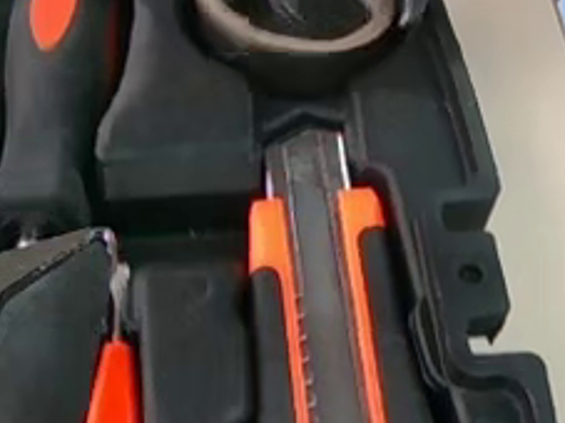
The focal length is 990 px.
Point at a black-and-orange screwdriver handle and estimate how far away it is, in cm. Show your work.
Pixel: (60, 63)
Edge pixels: (7, 89), (105, 105)
Size in the image = sqrt((105 - 7)^2 + (105 - 89)^2) = 99 px
Real size ≈ 2.2 cm
Depth = focal length * real size / size in the image = 990 * 2.2 / 99 = 22.0 cm
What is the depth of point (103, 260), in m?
0.101
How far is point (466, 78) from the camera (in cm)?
22.4
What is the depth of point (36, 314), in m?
0.082
